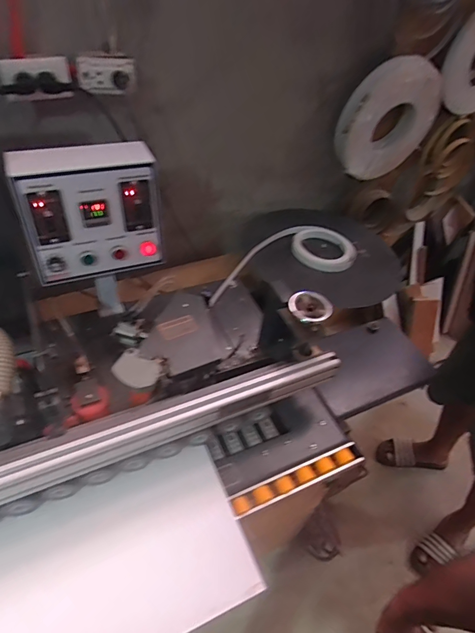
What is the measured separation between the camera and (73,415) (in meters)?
0.722

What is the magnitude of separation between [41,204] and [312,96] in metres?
0.768

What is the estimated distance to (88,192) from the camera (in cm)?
72.5

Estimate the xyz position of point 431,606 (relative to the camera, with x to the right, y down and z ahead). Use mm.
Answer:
(238, 357, 495)

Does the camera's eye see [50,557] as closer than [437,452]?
Yes

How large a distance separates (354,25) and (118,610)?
4.080ft

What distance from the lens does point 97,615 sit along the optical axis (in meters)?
0.580

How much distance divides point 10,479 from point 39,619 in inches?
7.62

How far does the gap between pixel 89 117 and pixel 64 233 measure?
282mm

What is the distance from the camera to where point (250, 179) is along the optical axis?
3.974ft

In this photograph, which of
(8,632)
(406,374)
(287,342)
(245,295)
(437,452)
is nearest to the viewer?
(8,632)

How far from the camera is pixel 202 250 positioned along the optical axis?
135.4cm

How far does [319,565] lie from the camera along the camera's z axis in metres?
1.264

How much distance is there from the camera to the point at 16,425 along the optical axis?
729 mm

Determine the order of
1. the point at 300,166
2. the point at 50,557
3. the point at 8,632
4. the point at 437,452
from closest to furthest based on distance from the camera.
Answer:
the point at 8,632 → the point at 50,557 → the point at 300,166 → the point at 437,452

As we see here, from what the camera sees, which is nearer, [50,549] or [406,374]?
[50,549]

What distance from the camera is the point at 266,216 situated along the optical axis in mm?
1312

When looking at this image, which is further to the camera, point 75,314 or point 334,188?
point 334,188

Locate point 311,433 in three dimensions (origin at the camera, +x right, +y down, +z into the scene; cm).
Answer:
(14.6, 23.1, 79.4)

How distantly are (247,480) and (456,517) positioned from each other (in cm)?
86.8

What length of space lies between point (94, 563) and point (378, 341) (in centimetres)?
72.8

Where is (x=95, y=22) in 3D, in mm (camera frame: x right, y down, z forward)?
(-267, -553, 758)

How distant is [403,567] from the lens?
1.276 m
